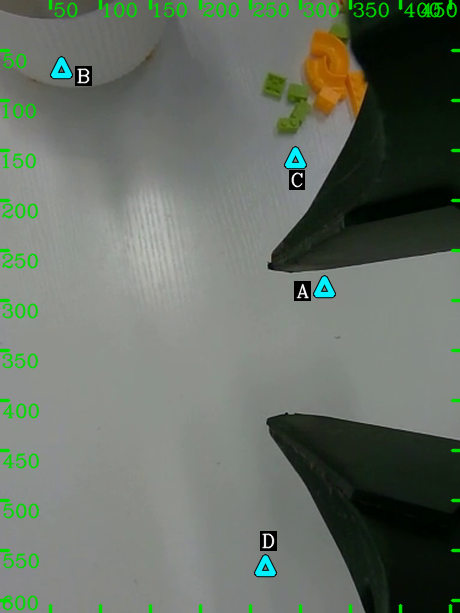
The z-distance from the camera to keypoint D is 35 centimetres.
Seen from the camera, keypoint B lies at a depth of 31 centimetres.
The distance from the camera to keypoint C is 38 centimetres.
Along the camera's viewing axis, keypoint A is 37 centimetres out.
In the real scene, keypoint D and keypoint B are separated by 38 centimetres, point to point.
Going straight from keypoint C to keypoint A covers 11 centimetres.
